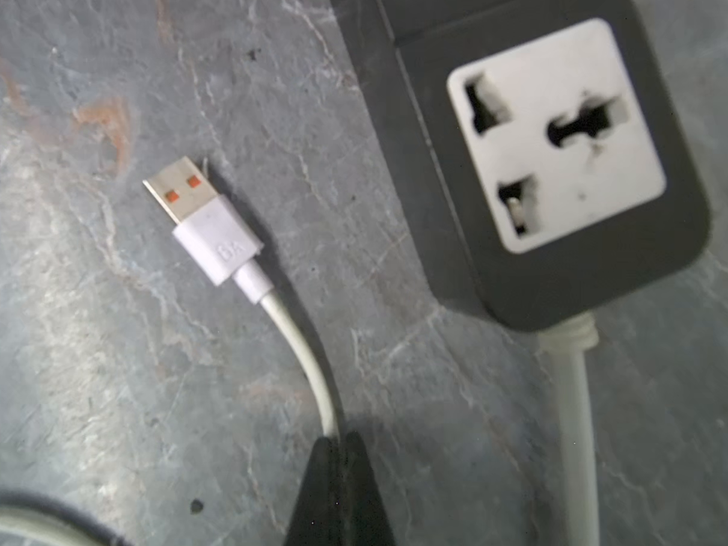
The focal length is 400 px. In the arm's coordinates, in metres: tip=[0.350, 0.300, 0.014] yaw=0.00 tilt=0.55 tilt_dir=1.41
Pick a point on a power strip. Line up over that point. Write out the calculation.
Power strip: pixel (525, 124)
Going straight down, the gripper lands at: (337, 445)
Error right in the image ~ 0.033 m
Error up in the image ~ 0.066 m
Image right, in the arm's axes = (cos(yaw), sin(yaw)) = (cos(0.00), sin(0.00)) = (1.000, 0.000)
Image up, in the arm's axes = (-sin(yaw), cos(yaw)) = (0.000, 1.000)
Move = error right * image right + error up * image up = 0.033 * (1.000, 0.000) + 0.066 * (0.000, 1.000) = (0.033, 0.066) m
Goal = tip + move = (0.350, 0.300) + (0.033, 0.066) = (0.383, 0.366) m
Length of the move = sqrt(0.033**2 + 0.066**2) = 0.074 m
Already lined up (within 0.02 m)? 0.074 >= 0.02, so no
